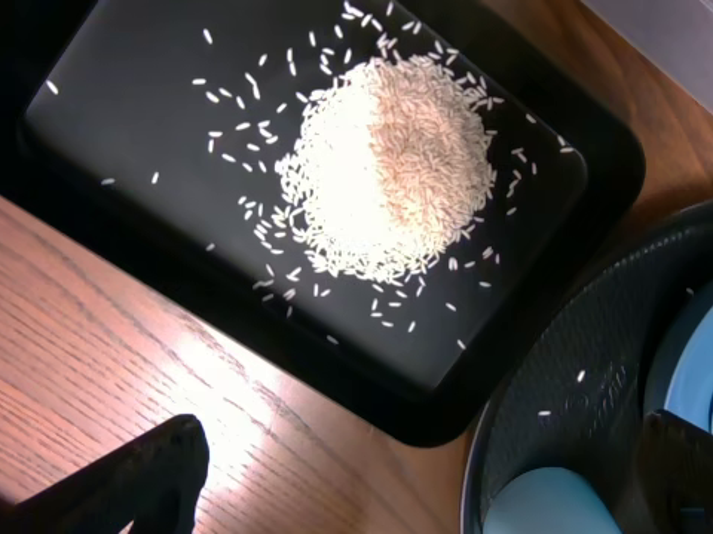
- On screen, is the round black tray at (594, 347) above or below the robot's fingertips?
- Above
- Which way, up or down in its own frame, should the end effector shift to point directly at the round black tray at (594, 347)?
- Down
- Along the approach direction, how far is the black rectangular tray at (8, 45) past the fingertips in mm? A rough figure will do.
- 162 mm
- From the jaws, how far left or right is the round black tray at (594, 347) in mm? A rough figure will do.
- 101 mm to the right
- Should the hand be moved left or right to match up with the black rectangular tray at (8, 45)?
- Left
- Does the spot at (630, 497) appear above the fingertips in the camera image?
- No
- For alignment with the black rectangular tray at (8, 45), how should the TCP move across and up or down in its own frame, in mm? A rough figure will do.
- 183 mm to the left, 68 mm up
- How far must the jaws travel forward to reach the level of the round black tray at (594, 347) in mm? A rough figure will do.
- 161 mm
